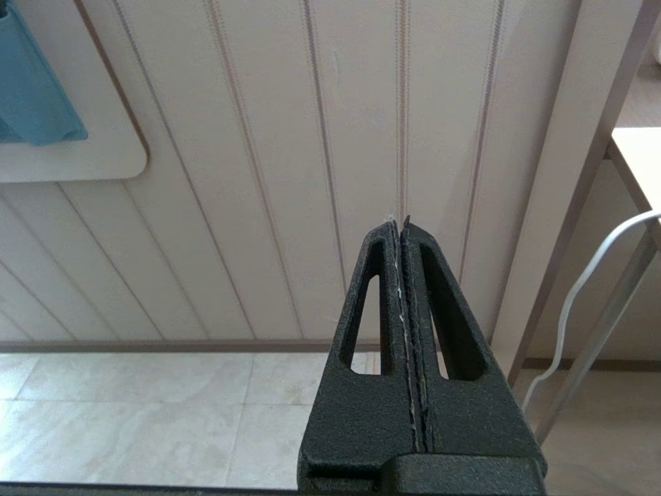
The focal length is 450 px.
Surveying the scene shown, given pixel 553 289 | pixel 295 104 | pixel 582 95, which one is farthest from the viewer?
pixel 553 289

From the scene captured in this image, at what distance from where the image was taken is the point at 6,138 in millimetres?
656

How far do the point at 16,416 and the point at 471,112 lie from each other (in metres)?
1.14

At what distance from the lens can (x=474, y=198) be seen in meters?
0.70

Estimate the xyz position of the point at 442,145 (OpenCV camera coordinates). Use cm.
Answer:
(16.2, -14.8, 63.7)

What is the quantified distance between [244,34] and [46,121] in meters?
0.29

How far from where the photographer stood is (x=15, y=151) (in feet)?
2.22

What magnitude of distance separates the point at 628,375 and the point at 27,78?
1181 mm

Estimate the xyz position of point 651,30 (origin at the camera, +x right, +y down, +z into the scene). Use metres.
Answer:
(0.261, -0.177, 0.347)

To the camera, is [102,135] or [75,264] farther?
[75,264]

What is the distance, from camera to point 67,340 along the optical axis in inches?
42.33

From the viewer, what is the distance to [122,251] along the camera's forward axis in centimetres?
83.8

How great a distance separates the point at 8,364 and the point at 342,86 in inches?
42.43

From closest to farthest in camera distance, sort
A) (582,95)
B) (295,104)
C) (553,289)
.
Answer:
(582,95), (295,104), (553,289)

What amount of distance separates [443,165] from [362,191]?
0.13 metres

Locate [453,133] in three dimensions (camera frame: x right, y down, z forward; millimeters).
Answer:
(174, -161, 623)

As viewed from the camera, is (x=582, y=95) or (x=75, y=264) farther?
(x=75, y=264)

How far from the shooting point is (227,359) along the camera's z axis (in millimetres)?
1032

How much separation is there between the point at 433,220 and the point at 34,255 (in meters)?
0.73

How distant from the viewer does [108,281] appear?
0.90 m

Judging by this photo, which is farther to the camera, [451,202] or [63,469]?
[63,469]

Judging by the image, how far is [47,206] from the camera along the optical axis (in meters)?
0.77

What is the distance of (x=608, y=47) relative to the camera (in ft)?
1.30
